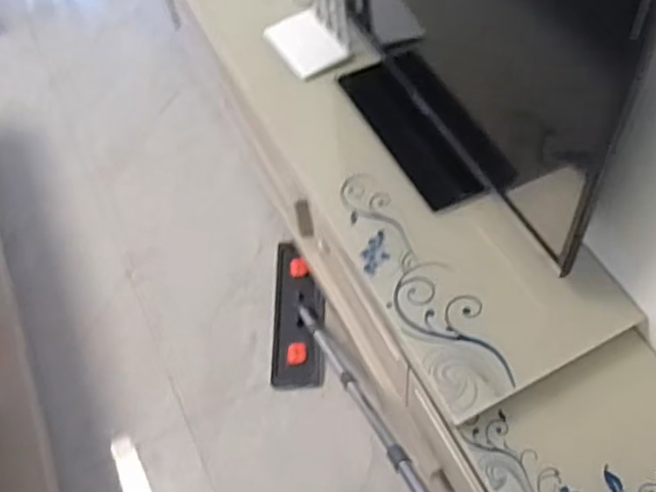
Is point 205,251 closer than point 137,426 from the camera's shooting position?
No

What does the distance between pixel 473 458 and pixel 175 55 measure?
5.553 feet

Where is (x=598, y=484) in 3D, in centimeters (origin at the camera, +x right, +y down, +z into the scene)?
(44.0, 38.8, 103.9)

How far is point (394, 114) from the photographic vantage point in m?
1.442

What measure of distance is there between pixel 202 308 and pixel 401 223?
648mm

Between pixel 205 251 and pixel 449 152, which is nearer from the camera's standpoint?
pixel 449 152

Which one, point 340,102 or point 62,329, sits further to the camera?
point 62,329

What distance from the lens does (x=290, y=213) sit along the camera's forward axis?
1.677 metres

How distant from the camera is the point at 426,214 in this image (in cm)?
130.8

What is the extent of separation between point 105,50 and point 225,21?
2.763ft

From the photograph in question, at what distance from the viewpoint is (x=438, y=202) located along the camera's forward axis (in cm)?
130.6

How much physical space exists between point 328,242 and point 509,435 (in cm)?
56.8

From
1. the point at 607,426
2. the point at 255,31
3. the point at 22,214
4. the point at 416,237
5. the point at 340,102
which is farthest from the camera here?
the point at 22,214

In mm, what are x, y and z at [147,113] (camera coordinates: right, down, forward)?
(-536, -406, 2145)

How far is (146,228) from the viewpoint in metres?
1.847

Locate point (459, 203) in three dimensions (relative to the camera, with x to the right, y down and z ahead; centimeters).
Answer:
(26.1, -8.5, 129.5)

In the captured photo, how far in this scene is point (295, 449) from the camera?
1.520 m

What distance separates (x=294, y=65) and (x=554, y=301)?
0.832 m

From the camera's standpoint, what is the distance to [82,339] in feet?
5.585

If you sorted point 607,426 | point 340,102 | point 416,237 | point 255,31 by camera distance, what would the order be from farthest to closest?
point 255,31, point 340,102, point 416,237, point 607,426

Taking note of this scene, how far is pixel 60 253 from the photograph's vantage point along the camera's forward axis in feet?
5.949

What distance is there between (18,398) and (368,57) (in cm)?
103.9

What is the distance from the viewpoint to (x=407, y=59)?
58.62 inches
